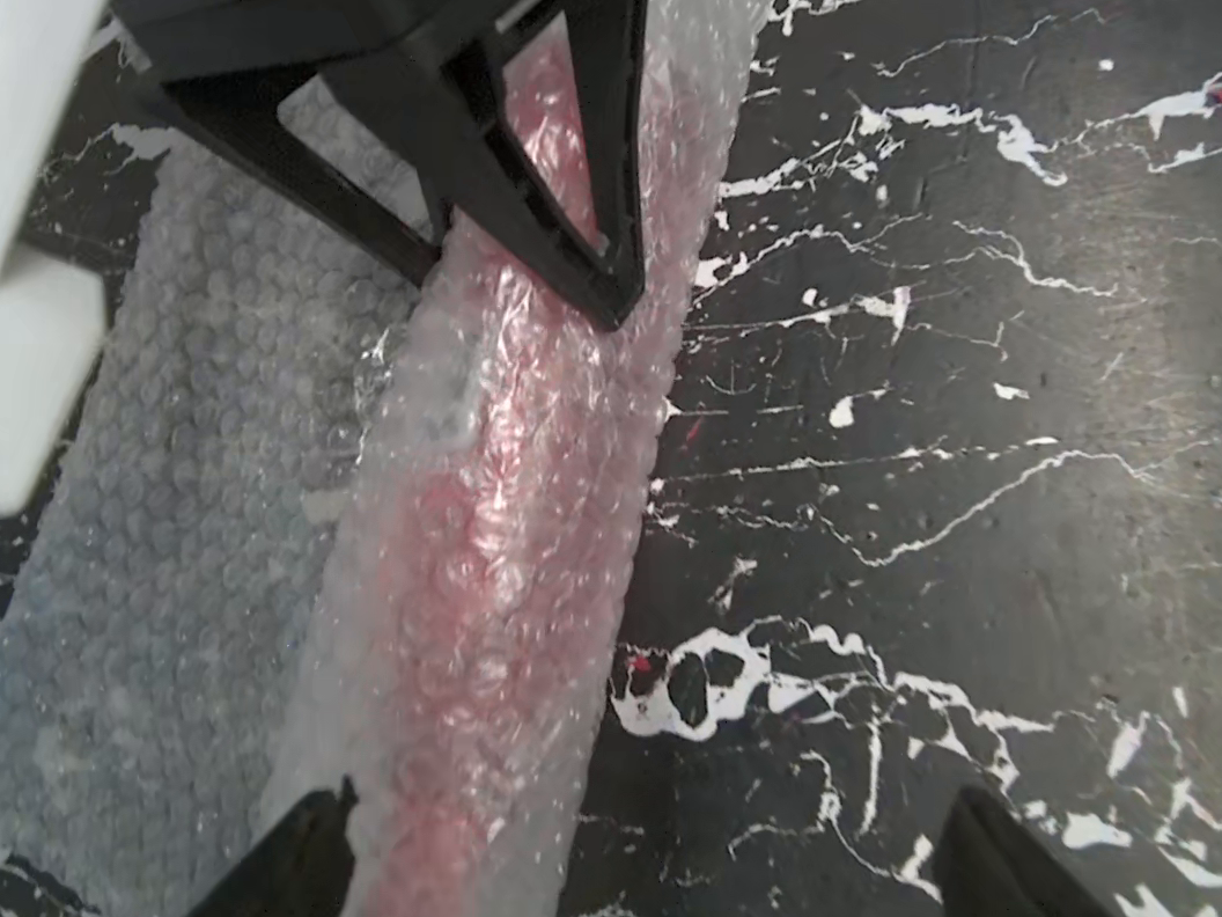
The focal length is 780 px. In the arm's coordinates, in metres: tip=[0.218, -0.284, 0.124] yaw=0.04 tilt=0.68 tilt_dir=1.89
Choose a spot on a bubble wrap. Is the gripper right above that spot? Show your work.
Bubble wrap: pixel (109, 758)
Where the gripper would land: (746, 680)
Error right in the picture ≈ -0.195 m
Error up in the picture ≈ -0.027 m
Picture right, in the arm's axes = (cos(yaw), sin(yaw)) = (cos(0.04), sin(0.04)) = (0.999, 0.040)
Picture up, in the arm's axes = (-sin(yaw), cos(yaw)) = (-0.040, 0.999)
Move = error right × picture right + error up × picture up = -0.195 × (0.999, 0.040) + (-0.027) × (-0.040, 0.999) = (-0.194, -0.035) m
Target = tip + move = (0.218, -0.284) + (-0.194, -0.035) = (0.024, -0.319) m
Length of the move = √((-0.194)² + (-0.035)²) = 0.197 m
Lined up (within 0.02 m)? 0.197 ≥ 0.02, so no
